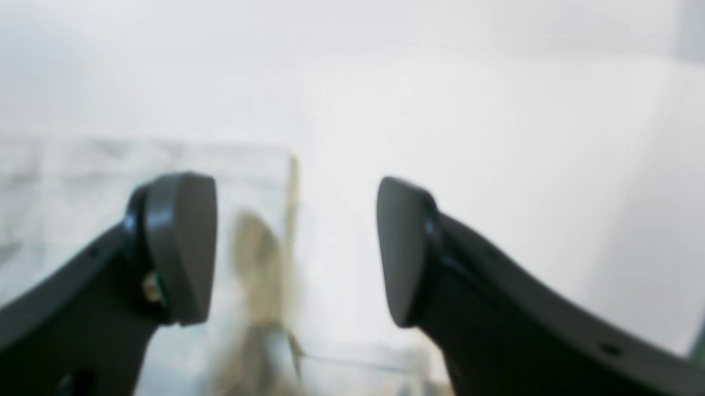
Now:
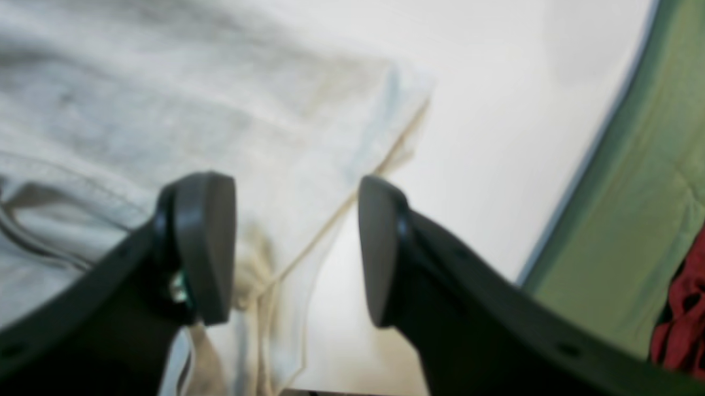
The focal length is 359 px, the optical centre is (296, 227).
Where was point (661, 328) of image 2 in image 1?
out of view
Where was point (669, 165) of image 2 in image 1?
out of view
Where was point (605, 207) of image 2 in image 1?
out of view
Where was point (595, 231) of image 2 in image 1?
out of view
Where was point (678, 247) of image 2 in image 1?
out of view
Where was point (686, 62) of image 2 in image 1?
out of view
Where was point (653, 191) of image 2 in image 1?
out of view
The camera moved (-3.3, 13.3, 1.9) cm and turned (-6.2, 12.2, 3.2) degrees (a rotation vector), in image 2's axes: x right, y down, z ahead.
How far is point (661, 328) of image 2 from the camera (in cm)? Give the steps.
Same point in image 1: out of view, so can't triangulate
Depth ≈ 32.8 cm
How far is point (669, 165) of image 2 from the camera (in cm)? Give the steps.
Same point in image 1: out of view, so can't triangulate
Depth ≈ 25.7 cm
